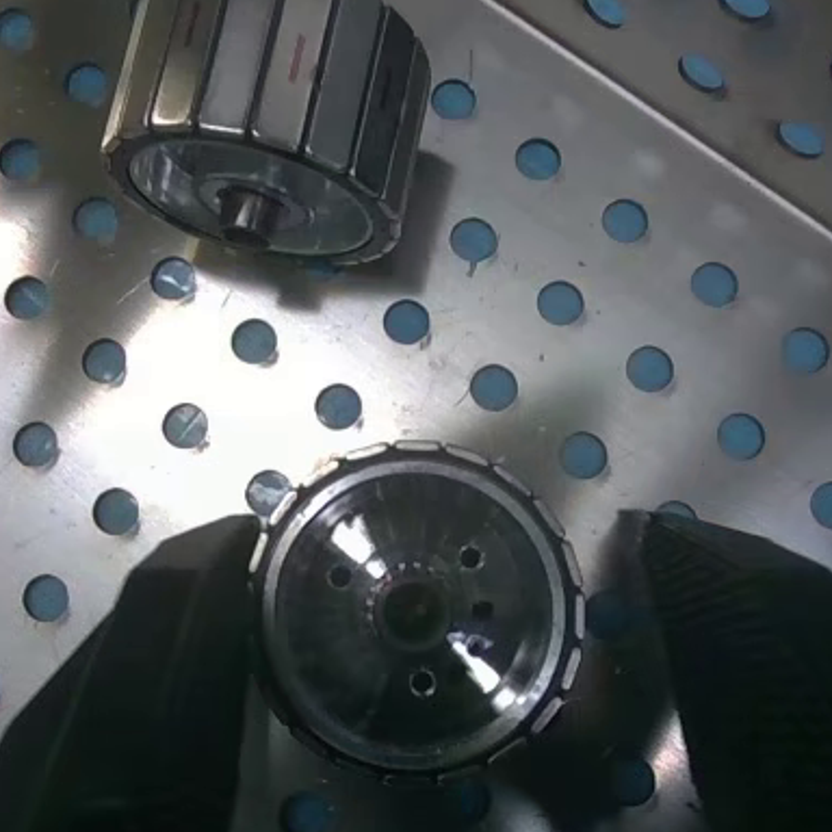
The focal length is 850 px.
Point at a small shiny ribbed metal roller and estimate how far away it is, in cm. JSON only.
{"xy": [267, 107], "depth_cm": 8.9}
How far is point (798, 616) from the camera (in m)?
0.075
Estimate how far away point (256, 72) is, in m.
0.089
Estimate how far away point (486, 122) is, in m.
0.117
